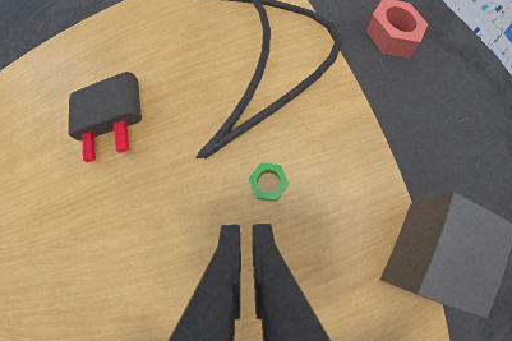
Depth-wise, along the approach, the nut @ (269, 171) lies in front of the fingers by 2 centimeters.
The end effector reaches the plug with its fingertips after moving 8 centimeters to the left, 5 centimeters up and 4 centimeters forward.
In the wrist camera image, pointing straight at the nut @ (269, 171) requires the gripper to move up.
